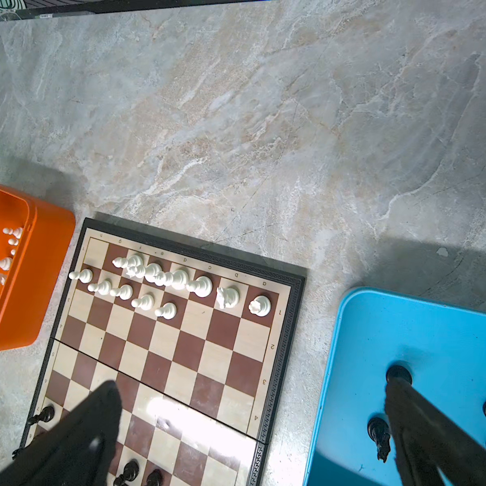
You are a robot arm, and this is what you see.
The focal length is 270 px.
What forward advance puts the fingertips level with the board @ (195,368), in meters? The board @ (195,368): 0.13 meters.
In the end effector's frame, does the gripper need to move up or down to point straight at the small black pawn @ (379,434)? Move down.
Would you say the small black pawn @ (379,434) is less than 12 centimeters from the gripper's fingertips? No.
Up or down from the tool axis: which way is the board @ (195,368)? Go down.
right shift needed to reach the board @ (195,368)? No.
